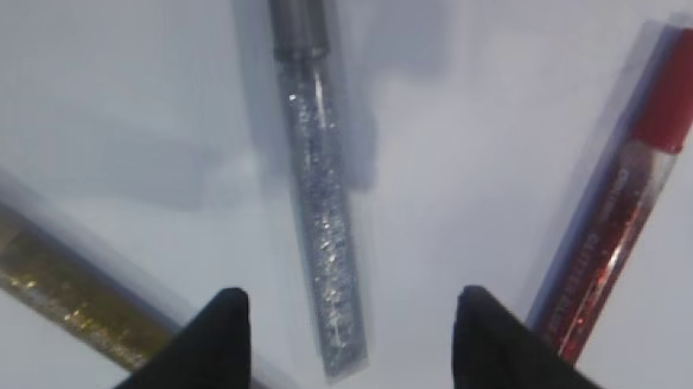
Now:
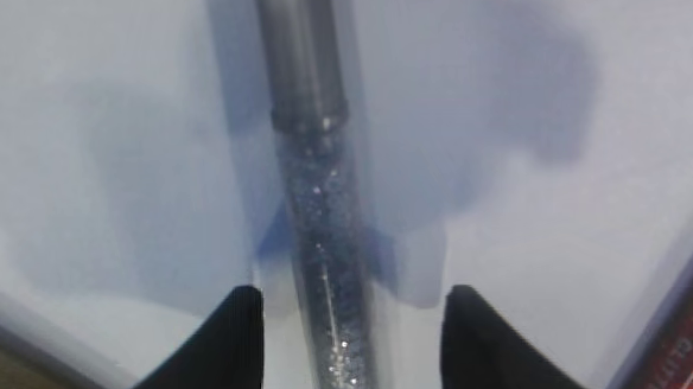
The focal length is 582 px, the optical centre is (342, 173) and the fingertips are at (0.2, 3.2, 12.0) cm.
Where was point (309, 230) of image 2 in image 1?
[301, 139]
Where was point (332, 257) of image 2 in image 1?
[320, 160]
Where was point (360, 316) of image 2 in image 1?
[342, 212]
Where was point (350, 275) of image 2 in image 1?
[333, 174]
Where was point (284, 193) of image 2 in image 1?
[281, 110]
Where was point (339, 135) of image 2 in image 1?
[323, 63]
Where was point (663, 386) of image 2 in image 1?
[580, 274]
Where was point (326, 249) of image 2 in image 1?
[316, 155]
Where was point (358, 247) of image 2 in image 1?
[340, 151]
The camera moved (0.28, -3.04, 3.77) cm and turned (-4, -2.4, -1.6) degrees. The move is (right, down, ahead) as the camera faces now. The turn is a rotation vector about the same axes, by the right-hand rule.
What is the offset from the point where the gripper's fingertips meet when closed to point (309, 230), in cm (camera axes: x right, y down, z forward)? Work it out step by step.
In image 1: (301, 139)
Lens distortion: small
Without the rotation = (301, 139) rotated by (4, 2.4, 1.6) degrees = (327, 97)
Disparity in y = 97 - 230 = -133 px
Pixels from centre = 97 - 173 = -76 px
Depth = (focal length * move down - pixels from centre * move ahead) / disparity = (582 * (-3.04) - (-76) * 3.77) / (-133) = (-1769.28 - (-286.52)) / (-133) = -1482.76 / (-133) = 11.1 cm
Right of the camera = (x - centre x) * depth / focal length = (309 - 342) * 11.1 / 582 = -0.6 cm
Down from the camera = (y - centre y) * depth / focal length = (230 - 173) * 11.1 / 582 = 1.1 cm
Offset = (right, down, depth) - fingertips = (-0.6, 1.1, 11.1) - (0.2, 3.2, 12.0) = (-0.8, -2.1, -0.9) cm
Is that point where the fingertips would close? no
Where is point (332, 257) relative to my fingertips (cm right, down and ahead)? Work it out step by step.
In image 1: (320, 160)
Lens distortion: small
Without the rotation = (320, 160) rotated by (4, 2.4, 1.6) degrees = (345, 119)
Disparity in y = 119 - 257 = -138 px
Pixels from centre = 119 - 173 = -54 px
Depth = (focal length * move down - pixels from centre * move ahead) / disparity = (582 * (-3.04) - (-54) * 3.77) / (-138) = (-1769.28 - (-203.58)) / (-138) = -1565.7 / (-138) = 11.3 cm
Right of the camera = (x - centre x) * depth / focal length = (332 - 342) * 11.3 / 582 = -0.2 cm
Down from the camera = (y - centre y) * depth / focal length = (257 - 173) * 11.3 / 582 = 1.6 cm
Offset = (right, down, depth) - fingertips = (-0.2, 1.6, 11.3) - (0.2, 3.2, 12.0) = (-0.4, -1.6, -0.7) cm
Is that point where the fingertips would close? maybe
